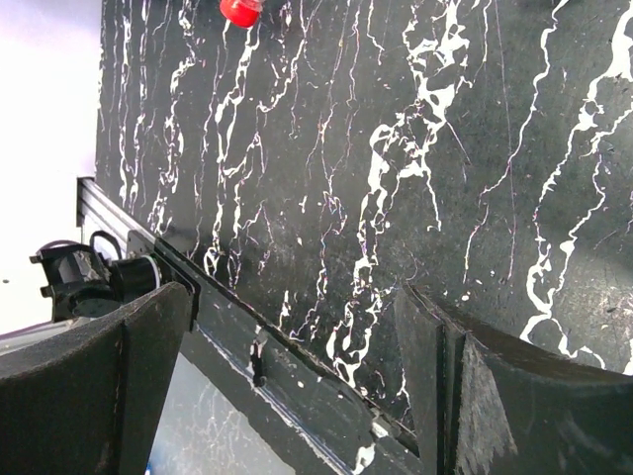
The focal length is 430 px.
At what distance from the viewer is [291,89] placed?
1.266 feet

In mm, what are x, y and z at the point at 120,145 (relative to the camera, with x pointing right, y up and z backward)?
(-302, 141, -657)

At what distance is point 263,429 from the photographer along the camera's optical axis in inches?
18.10

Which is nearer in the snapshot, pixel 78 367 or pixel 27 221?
pixel 78 367

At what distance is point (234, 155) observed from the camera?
453 mm

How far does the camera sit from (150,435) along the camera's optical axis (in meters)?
0.12

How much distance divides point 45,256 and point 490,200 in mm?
473

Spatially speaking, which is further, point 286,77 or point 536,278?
point 286,77

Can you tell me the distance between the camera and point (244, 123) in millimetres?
437

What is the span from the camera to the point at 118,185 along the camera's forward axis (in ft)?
2.21

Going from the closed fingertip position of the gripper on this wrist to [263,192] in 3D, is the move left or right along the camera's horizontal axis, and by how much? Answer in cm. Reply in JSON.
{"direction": "left", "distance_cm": 4.3}

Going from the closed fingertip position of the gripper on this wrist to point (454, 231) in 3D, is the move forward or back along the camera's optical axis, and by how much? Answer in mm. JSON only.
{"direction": "forward", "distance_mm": 141}

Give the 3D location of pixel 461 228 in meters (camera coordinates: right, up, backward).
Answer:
(0.096, 0.006, -0.286)

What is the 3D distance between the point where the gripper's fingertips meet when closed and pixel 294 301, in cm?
26.3

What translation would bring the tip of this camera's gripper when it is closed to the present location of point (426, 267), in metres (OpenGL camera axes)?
(0.088, -0.003, -0.157)

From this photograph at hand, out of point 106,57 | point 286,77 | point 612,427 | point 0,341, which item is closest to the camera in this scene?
point 612,427

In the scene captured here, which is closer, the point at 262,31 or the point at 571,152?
the point at 571,152

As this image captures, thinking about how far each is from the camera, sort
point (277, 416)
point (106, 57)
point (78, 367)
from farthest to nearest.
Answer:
point (106, 57), point (277, 416), point (78, 367)

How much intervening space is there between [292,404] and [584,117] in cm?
34.9

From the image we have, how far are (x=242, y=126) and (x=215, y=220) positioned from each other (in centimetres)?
11.4

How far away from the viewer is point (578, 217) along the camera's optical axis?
0.781ft

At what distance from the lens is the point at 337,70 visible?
0.35 m

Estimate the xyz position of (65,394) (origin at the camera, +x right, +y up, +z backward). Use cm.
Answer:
(-4.5, -2.8, -7.5)

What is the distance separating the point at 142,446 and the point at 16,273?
0.45 meters

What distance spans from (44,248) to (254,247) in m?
0.26

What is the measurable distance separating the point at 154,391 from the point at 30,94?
0.74 meters

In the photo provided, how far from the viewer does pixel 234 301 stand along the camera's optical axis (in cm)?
48.5
